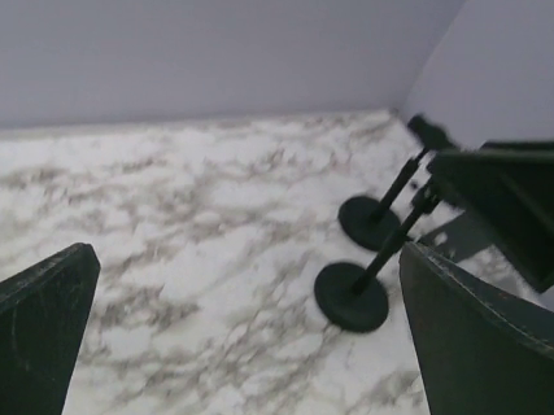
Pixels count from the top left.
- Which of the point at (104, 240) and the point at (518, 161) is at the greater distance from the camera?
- the point at (104, 240)
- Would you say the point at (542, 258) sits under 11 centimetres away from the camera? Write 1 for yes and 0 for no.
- 0
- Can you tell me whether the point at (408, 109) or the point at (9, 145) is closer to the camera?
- the point at (9, 145)
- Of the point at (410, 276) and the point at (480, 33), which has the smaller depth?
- the point at (410, 276)
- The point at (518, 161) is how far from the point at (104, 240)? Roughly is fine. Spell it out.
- fifty-six centimetres
